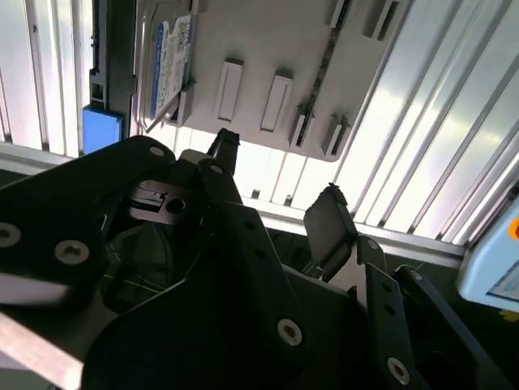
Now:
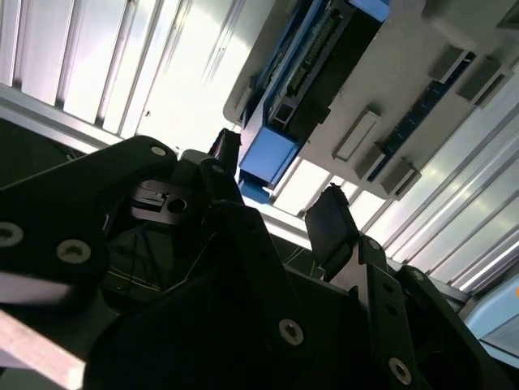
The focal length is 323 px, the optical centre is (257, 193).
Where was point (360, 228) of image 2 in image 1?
hidden
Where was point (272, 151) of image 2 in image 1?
[102, 131]
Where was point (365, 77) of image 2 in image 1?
[262, 43]
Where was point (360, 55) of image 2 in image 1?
[134, 18]
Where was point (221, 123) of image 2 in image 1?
[149, 123]
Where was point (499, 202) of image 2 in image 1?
[460, 139]
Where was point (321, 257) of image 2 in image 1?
on the gripper
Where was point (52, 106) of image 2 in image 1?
[3, 141]
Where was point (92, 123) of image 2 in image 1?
[40, 149]
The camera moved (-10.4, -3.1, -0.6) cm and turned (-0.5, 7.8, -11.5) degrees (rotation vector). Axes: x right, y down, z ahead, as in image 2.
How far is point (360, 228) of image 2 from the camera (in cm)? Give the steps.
Same point in image 1: hidden, so can't triangulate
Estimated depth ~ 38.9 cm
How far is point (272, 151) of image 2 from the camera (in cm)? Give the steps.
Same point in image 1: (102, 131)
Lens distortion: small
With the camera's turn undone = (102, 131) rotated by (0.5, -7.8, 11.5) degrees = (61, 87)
Shift in x = 61 - 272 = -211 px
Pixels from centre = 61 - 257 = -196 px
Depth = (focal length * move right - pixels from centre * move ahead) / shift = (323 * (-10.4) - (-196) * (-0.6)) / (-211) = (-3359.2 - 117.6) / (-211) = -3476.8 / (-211) = 16.5 cm
